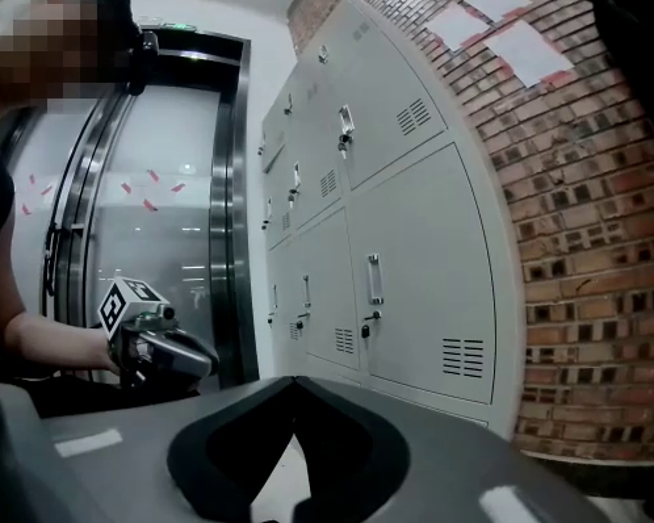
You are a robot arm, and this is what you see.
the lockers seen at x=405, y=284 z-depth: 14.8 inches
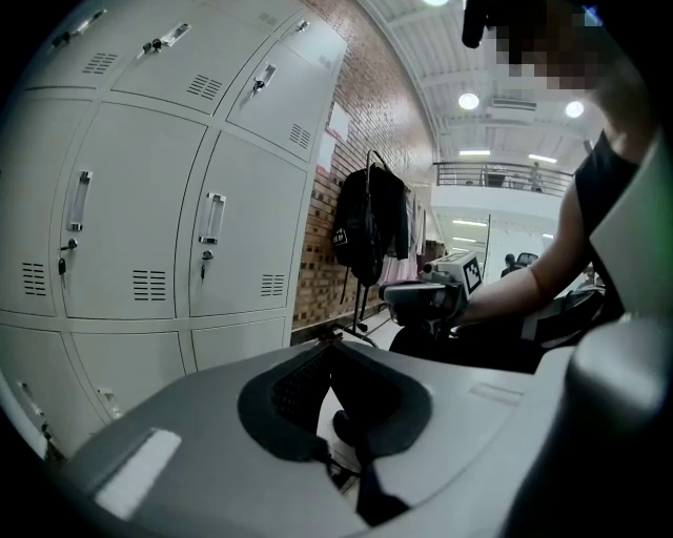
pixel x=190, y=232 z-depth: 10.5 inches
